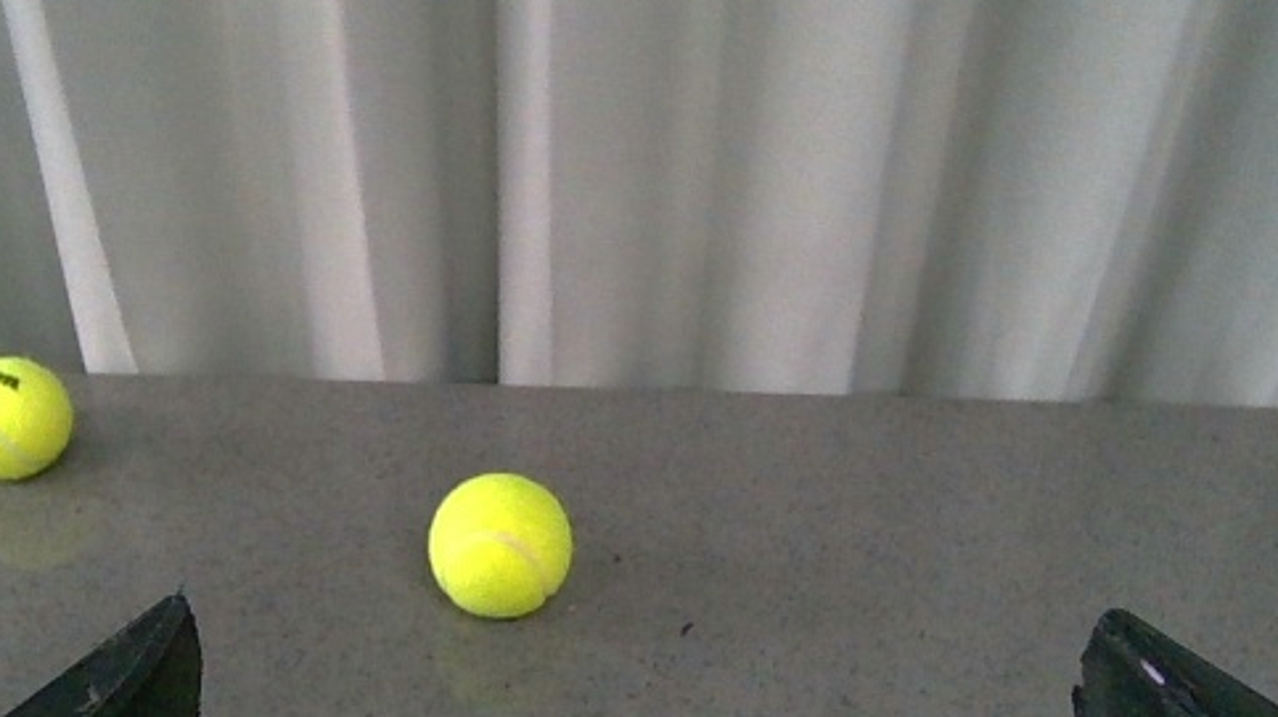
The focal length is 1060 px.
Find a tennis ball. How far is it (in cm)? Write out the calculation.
Pixel: (1, 411)
Endpoints: (5, 358), (5, 480)
Size in pixels = 480 - 358 = 122 px
Actual size ≈ 6.7 cm
Depth = focal length · actual size / size in pixels = 1060 · 6.7 / 122 = 58.2 cm
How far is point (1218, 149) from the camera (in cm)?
65.2
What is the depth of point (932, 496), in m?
0.60
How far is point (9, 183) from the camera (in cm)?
68.2
